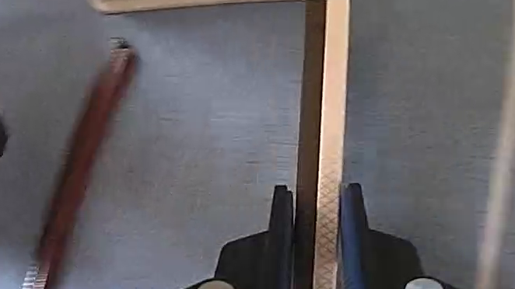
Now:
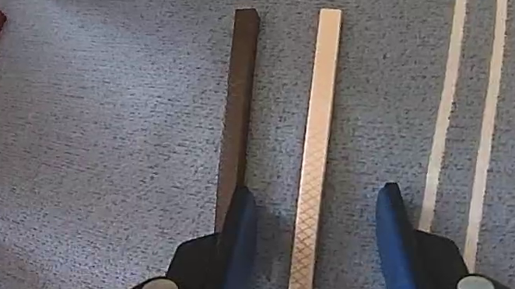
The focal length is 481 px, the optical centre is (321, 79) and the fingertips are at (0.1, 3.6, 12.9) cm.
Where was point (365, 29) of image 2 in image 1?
[436, 44]
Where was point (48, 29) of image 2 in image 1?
[142, 57]
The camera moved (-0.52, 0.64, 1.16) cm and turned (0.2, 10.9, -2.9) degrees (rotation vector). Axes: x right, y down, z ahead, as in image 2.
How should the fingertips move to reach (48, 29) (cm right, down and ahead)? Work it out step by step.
Same point in image 1: (142, 57)
Lens distortion: too large to triangulate
Depth by eye ~ 16.8 cm
Right of the camera ~ -10.8 cm
Down from the camera ~ -2.0 cm
Offset = (right, down, depth) - fingertips = (-10.8, -2.0, 16.8) - (0.1, 3.6, 12.9) = (-10.9, -5.6, 3.9) cm
Is that point where the fingertips would close? no
